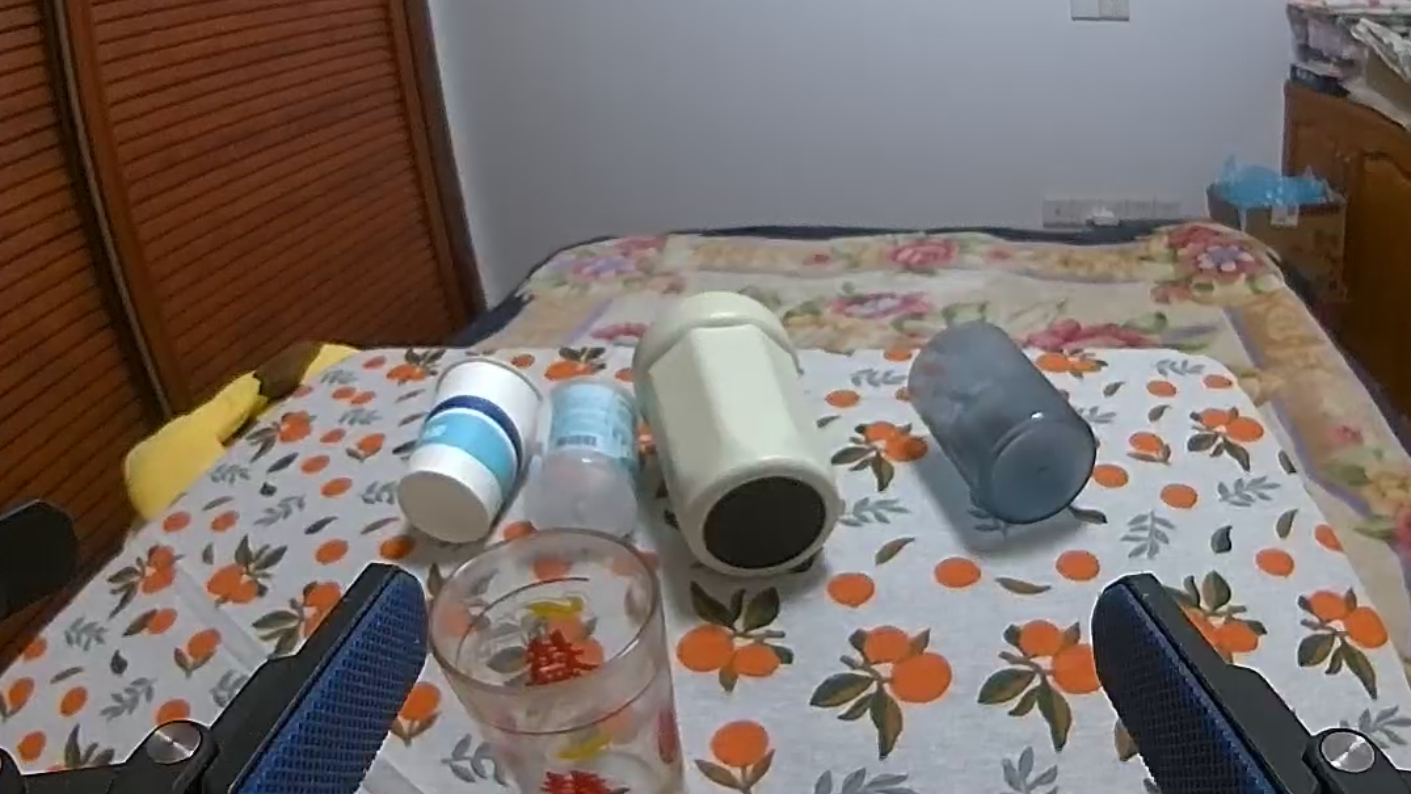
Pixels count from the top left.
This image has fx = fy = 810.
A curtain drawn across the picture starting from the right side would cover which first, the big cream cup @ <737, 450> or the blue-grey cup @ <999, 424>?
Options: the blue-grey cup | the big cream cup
the blue-grey cup
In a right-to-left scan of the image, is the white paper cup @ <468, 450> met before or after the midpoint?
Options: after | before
after
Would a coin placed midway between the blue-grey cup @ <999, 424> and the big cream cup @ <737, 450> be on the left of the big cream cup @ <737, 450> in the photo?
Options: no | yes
no
